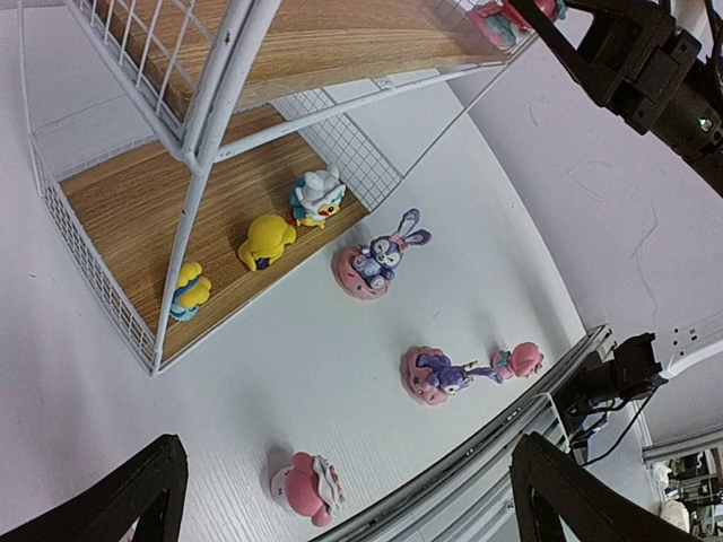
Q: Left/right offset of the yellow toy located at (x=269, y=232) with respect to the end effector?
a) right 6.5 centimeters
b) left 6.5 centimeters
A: b
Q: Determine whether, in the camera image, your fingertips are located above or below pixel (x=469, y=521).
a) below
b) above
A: b
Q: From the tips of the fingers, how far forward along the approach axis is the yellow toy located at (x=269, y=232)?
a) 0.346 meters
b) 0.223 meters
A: b
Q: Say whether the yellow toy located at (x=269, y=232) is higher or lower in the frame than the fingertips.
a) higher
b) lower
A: a
